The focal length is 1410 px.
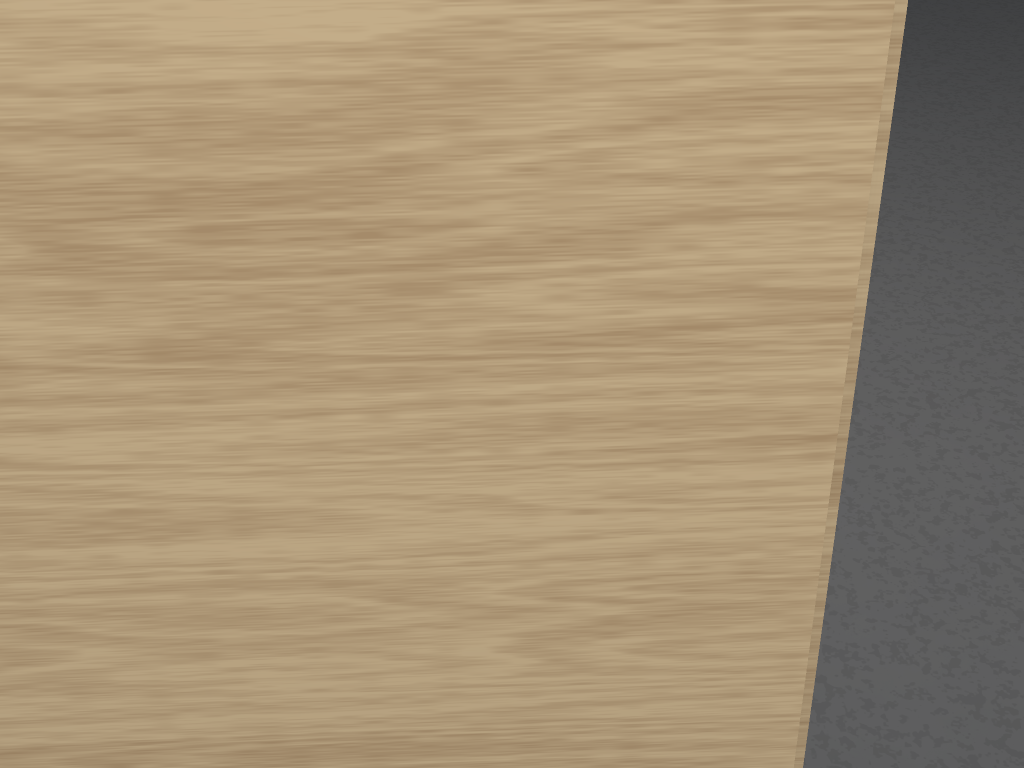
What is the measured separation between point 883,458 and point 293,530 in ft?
2.64

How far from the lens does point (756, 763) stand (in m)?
0.67

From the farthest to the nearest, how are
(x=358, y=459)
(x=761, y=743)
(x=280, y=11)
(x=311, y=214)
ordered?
(x=761, y=743) > (x=358, y=459) > (x=311, y=214) > (x=280, y=11)

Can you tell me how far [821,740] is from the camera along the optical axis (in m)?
0.97

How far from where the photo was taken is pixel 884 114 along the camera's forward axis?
50.5 centimetres

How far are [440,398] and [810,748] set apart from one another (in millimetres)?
532

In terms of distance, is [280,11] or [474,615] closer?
[280,11]

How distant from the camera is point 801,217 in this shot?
20.49 inches

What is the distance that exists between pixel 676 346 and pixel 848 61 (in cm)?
12.5

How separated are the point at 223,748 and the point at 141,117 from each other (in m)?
0.30

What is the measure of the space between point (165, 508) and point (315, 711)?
0.13 meters

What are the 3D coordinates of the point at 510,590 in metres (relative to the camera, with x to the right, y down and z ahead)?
(-0.001, 0.089, 0.606)

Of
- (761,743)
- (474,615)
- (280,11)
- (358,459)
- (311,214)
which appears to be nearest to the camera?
(280,11)

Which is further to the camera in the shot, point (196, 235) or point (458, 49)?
point (196, 235)

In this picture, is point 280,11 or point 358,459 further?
point 358,459

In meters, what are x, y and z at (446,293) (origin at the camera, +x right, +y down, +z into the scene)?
(-0.025, -0.034, 0.530)

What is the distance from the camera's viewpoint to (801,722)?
65.9 centimetres

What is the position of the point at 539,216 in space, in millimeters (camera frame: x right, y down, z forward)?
(10, -61, 515)

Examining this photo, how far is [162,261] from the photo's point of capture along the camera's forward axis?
51.8 cm

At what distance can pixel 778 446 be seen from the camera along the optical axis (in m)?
0.57

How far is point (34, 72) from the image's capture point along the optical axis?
1.572 ft

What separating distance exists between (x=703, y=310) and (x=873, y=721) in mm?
551

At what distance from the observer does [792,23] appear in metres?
0.48
